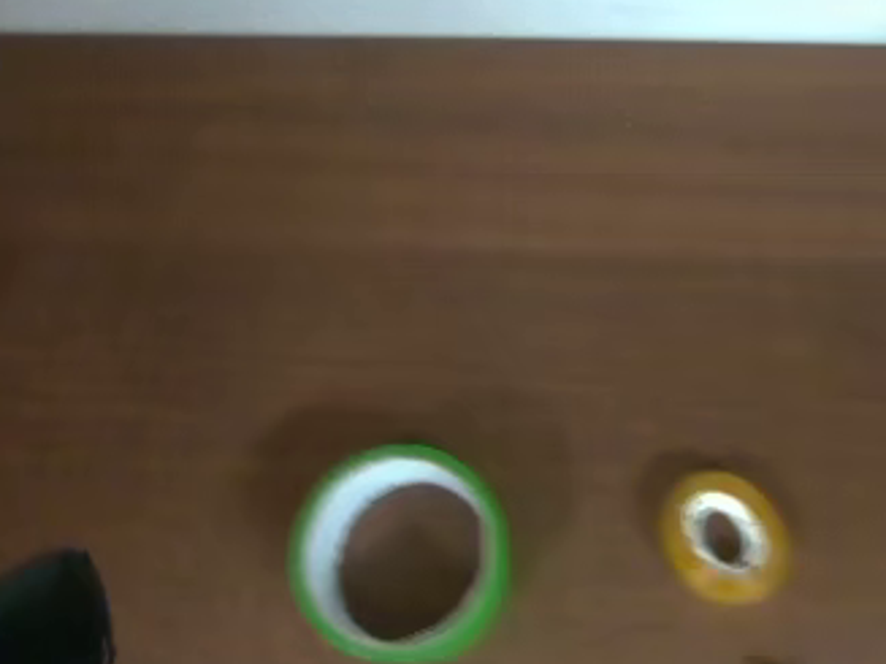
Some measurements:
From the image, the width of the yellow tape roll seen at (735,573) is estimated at 6.1 centimeters.
